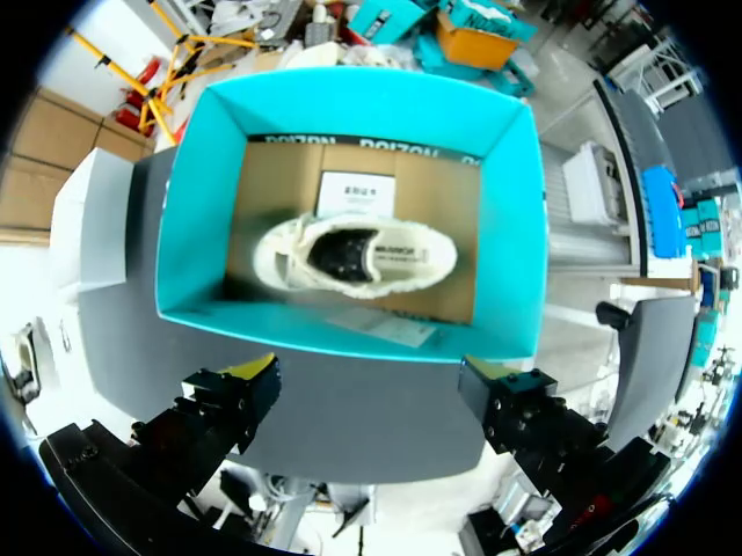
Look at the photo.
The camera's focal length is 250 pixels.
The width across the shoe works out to 9 cm.
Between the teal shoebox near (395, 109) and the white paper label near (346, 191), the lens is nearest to the teal shoebox.
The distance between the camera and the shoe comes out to 26 cm.
